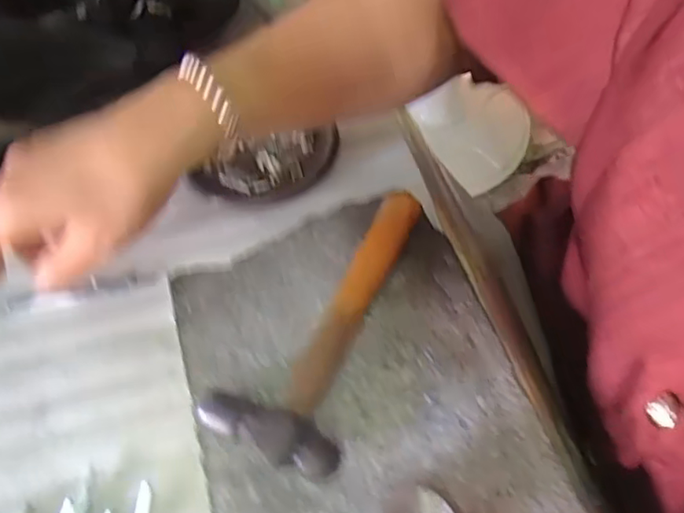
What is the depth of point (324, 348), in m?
0.271
